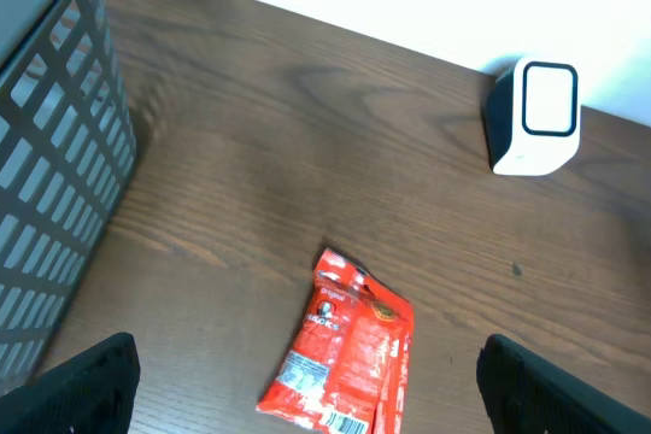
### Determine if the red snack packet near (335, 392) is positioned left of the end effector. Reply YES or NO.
NO

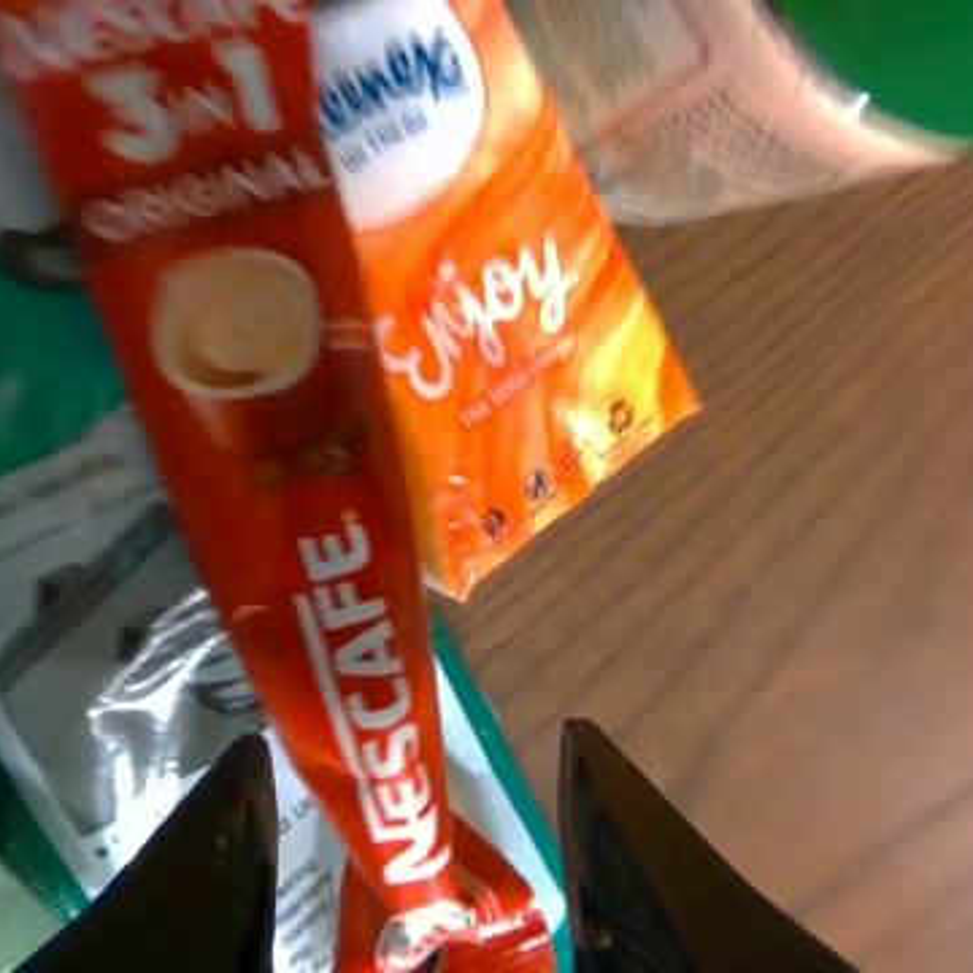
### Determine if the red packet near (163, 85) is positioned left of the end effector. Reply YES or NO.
YES

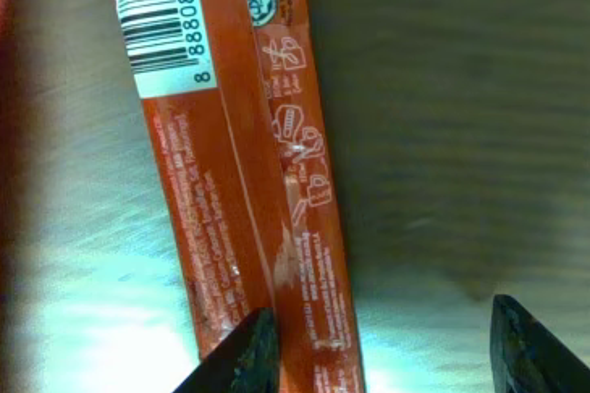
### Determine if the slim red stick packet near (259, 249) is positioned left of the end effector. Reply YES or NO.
YES

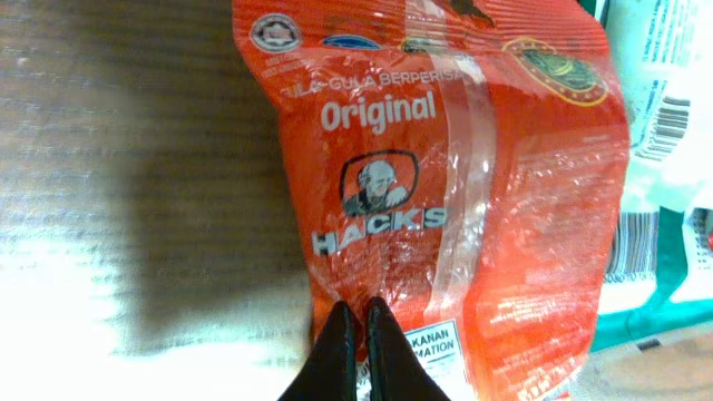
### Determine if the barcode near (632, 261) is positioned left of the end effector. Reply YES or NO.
NO

